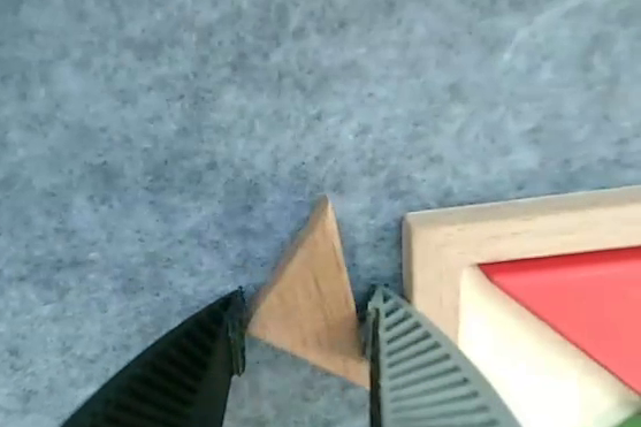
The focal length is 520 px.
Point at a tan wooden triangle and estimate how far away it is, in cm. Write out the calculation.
Position in the image: (304, 315)
Endpoints: (253, 312), (351, 291)
Size in pixels = √((351 - 253)² + (312 - 291)²) = 100 px
Actual size ≈ 2.2 cm
Depth = focal length × actual size / size in pixels = 520 × 2.2 / 100 = 11.4 cm
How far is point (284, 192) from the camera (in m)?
0.106
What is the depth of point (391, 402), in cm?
8.8
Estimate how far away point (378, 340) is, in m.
0.104
